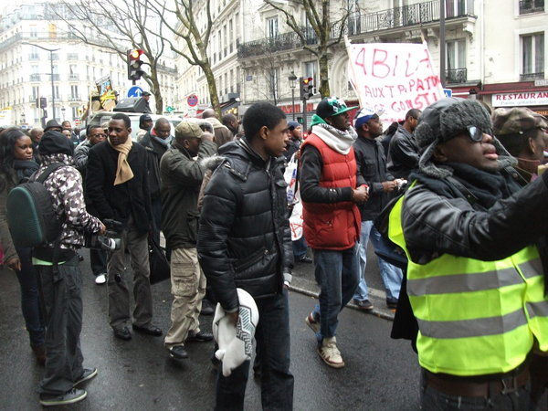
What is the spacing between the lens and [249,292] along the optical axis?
2951 millimetres

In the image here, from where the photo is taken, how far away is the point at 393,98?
628 centimetres

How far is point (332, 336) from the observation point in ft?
13.8

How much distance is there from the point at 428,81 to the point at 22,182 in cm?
468

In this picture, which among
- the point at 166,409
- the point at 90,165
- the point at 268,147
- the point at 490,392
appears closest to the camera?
the point at 490,392

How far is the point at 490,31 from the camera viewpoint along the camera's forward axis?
81.8 feet

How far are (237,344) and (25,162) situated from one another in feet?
9.22

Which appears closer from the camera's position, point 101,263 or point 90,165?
point 90,165

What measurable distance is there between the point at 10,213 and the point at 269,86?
108 ft

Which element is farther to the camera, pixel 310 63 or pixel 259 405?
pixel 310 63

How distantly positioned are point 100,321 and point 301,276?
2.52 m

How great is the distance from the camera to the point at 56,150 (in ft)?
12.3

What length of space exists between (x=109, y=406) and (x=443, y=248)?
9.58 feet

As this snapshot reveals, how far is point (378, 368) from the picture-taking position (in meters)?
4.05

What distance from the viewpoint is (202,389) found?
152 inches

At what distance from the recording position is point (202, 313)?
18.0 feet

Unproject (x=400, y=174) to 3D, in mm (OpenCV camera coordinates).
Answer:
(1242, -300, 5227)

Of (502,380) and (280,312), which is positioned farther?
(280,312)

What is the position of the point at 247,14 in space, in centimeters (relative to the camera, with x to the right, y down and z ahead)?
(-197, -1447, 4025)

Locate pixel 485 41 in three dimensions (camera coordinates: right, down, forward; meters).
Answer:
(10.00, -7.75, 25.17)

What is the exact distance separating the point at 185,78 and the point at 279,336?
67.5 m

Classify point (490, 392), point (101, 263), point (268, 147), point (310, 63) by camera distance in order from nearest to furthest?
point (490, 392) → point (268, 147) → point (101, 263) → point (310, 63)

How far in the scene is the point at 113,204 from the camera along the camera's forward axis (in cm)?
474
